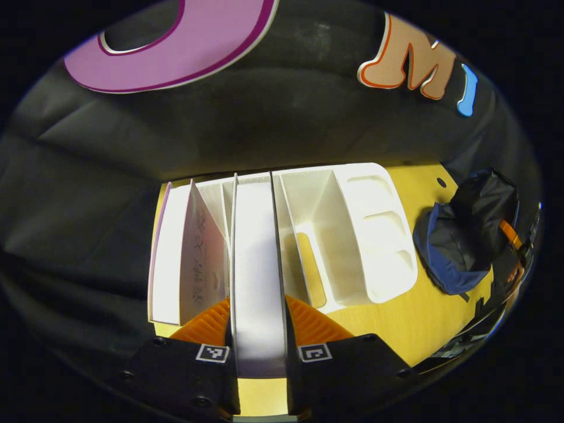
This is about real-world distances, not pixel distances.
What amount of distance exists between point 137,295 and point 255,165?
62.1cm

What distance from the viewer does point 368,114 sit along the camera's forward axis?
0.30 metres

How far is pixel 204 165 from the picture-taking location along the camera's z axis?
0.34m

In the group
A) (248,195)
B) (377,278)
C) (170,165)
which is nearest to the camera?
(248,195)

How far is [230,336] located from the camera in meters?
0.08

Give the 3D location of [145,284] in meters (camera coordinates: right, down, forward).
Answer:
(-0.467, 0.292, 0.479)

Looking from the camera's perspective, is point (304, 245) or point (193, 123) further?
point (304, 245)

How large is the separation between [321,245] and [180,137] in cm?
36.0

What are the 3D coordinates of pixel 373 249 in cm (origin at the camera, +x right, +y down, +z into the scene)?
(13.7, 6.3, 25.0)

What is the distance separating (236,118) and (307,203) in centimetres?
21.5

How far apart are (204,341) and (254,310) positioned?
4.1 cm

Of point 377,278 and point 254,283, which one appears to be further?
point 377,278

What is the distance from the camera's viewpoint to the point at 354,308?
0.33 meters

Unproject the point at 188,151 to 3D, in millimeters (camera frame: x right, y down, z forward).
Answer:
(-166, -124, 294)

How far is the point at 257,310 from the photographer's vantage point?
103 millimetres

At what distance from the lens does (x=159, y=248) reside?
13.8 cm

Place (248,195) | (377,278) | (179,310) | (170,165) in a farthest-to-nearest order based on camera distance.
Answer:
(170,165)
(377,278)
(248,195)
(179,310)

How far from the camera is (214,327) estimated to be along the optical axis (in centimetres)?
8.3

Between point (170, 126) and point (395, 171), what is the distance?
26.04 inches

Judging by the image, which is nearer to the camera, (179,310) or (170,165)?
(179,310)

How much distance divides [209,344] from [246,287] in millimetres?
52

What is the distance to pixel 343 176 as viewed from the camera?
290 mm

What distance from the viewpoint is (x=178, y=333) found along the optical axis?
6.9cm
